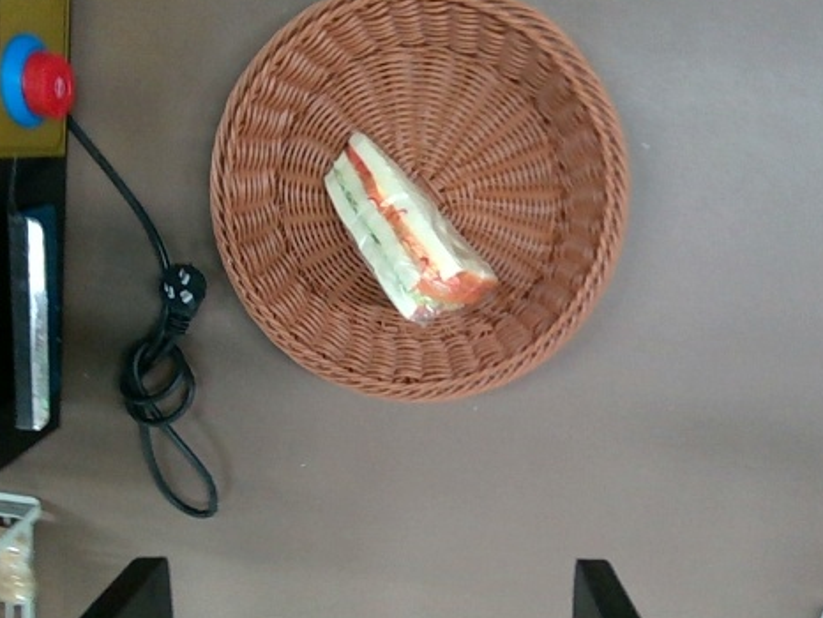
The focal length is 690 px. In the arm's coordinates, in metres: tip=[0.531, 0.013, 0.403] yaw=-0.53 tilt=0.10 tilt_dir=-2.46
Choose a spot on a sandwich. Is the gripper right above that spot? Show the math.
Sandwich: pixel (403, 249)
Going straight down, the gripper lands at: (421, 320)
Offset right in the picture ≈ -0.013 m
Offset up in the picture ≈ 0.041 m
Picture right, in the arm's axes = (cos(yaw), sin(yaw)) = (cos(-0.53), sin(-0.53)) = (0.863, -0.506)
Picture up, in the arm's axes = (-sin(yaw), cos(yaw)) = (0.506, 0.863)
Move = offset right × picture right + offset up × picture up = -0.013 × (0.863, -0.506) + 0.041 × (0.506, 0.863) = (0.010, 0.042) m
Target = tip + move = (0.531, 0.013) + (0.010, 0.042) = (0.541, 0.055) m
Distance to move = √(0.010² + 0.042²) = 0.043 m
Lined up (within 0.02 m)? 0.043 ≥ 0.02, so no
